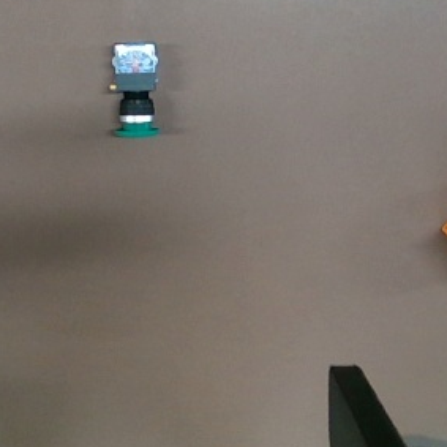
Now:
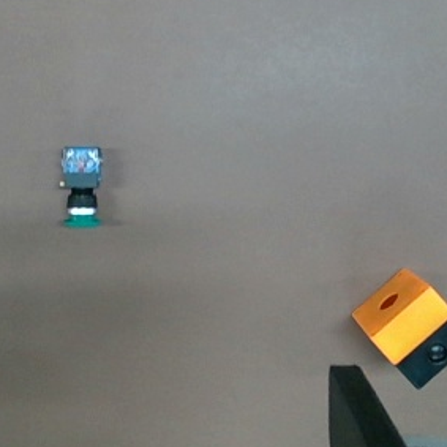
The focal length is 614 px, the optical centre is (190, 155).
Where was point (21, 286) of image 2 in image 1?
[68, 206]
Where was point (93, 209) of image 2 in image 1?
[150, 116]
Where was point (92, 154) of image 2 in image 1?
[148, 51]
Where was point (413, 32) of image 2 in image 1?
out of view
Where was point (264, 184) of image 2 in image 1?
[347, 82]
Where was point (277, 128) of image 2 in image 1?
[364, 16]
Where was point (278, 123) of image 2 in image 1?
[366, 11]
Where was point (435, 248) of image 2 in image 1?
out of view
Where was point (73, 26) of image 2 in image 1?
out of view
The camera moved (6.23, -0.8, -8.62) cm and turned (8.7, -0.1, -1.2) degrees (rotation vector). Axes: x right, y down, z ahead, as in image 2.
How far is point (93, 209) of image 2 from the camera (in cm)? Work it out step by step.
Same point in image 1: (150, 116)
Lens distortion: small
Corrected for the turn = (150, 116) rotated by (-8.7, 0.1, 1.2) degrees = (151, 209)
Parallax in x = 151 - 93 = 58 px
Pixels from centre = 151 - 190 = -39 px
Depth = (focal length × move right - pixels from centre × move ahead) / parallax = (614 × 6.23 - (-39) × (-8.62)) / 58 = (3825.22 - 336.18) / 58 = 3489.04 / 58 = 60.2 cm
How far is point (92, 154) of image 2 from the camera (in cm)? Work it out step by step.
Same point in image 1: (148, 51)
Lens distortion: small
Corrected for the turn = (148, 51) rotated by (-8.7, 0.1, 1.2) degrees = (151, 144)
Parallax in x = 151 - 92 = 59 px
Pixels from centre = 151 - 190 = -39 px
Depth = (focal length × move right - pixels from centre × move ahead) / parallax = (614 × 6.23 - (-39) × (-8.62)) / 59 = (3825.22 - 336.18) / 59 = 3489.04 / 59 = 59.1 cm
